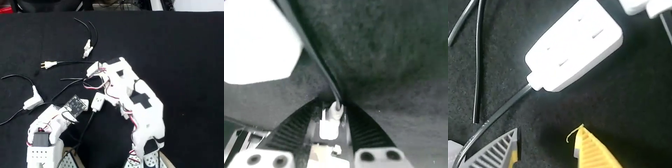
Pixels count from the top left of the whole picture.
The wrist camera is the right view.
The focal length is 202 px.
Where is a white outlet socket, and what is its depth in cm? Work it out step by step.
Position in the image: (575, 47)
Edges: (529, 84), (609, 14)
Size in pixels = sqrt((609 - 529)^2 + (84 - 14)^2) = 106 px
Real size ≈ 6.4 cm
Distance from the camera = focal length * real size / size in pixels = 202 * 6.4 / 106 = 12.2 cm
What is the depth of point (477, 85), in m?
0.182
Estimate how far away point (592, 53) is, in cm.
11.8
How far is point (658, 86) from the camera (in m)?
0.119
